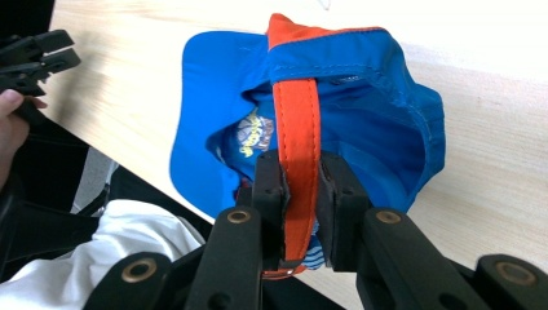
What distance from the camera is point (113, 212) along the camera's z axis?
483 millimetres

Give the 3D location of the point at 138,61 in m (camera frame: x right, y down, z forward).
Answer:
(-0.178, -0.126, 0.372)

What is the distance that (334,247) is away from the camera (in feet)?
0.264

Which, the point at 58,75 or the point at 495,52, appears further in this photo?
the point at 58,75

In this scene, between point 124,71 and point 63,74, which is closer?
point 124,71

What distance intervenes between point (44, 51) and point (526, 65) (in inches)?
21.17

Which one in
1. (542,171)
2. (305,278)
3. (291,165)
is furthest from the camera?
(305,278)

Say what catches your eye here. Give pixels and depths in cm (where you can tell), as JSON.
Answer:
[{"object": "band", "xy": [297, 199]}, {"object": "orange back strap", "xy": [297, 136], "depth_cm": 9.5}]

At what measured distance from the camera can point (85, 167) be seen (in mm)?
1428

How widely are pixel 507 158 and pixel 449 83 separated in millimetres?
58

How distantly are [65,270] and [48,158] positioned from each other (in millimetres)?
1117

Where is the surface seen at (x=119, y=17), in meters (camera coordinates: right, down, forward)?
(-0.222, -0.200, 0.403)

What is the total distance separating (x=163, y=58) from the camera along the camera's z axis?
0.348 meters

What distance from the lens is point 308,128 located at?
9.4 centimetres

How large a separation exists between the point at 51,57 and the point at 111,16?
0.349 feet

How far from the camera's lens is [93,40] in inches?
17.05

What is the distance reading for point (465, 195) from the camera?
0.179 meters

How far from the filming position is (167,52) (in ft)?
1.131
